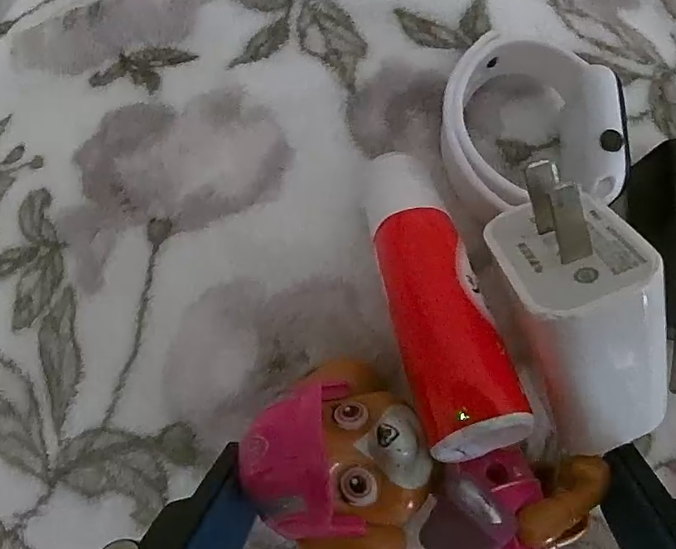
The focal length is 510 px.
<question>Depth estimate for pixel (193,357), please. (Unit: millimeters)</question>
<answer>130 millimeters.</answer>
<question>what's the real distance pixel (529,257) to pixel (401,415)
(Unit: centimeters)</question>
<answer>3.9 centimeters.</answer>
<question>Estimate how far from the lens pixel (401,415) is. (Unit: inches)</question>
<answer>3.7 inches.</answer>
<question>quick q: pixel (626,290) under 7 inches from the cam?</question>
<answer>Yes.</answer>
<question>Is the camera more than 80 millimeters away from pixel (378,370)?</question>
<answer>Yes.</answer>
